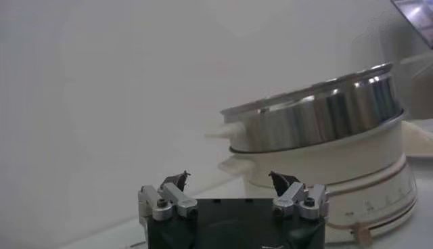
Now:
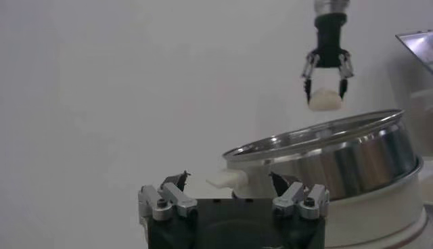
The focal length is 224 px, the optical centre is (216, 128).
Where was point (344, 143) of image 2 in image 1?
[335, 90]
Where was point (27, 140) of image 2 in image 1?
[21, 104]
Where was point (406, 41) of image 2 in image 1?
[402, 7]
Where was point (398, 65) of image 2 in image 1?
[391, 33]
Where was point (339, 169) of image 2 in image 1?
[330, 114]
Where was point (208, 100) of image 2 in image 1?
[202, 65]
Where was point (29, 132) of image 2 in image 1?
[22, 96]
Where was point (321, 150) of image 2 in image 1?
[313, 97]
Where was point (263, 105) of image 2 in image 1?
[257, 70]
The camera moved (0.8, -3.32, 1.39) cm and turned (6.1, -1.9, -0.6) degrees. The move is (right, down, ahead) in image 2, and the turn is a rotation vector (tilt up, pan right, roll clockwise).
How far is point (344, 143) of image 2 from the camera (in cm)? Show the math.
Match in image 1: (335, 90)
Lens distortion: small
Without the rotation = (335, 90) rotated by (-6.1, 1.9, 0.6) degrees = (343, 115)
Shift in y = 115 − 143 = -28 px
Pixels from centre = 115 − 128 = -13 px
Depth = (focal length × move down − pixels from centre × move ahead) ÷ shift = (224 × (-3.32) − (-13) × 1.39) ÷ (-28) = (-743.68 − (-18.07)) ÷ (-28) = -725.61 ÷ (-28) = 25.9 cm
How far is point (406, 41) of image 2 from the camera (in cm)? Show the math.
Match in image 1: (402, 7)
Lens distortion: small
Without the rotation = (402, 7) rotated by (-6.1, 1.9, 0.6) degrees = (406, 35)
Shift in y = 35 − 41 = -6 px, too small to triangulate
Estimated depth ≈ 93.5 cm
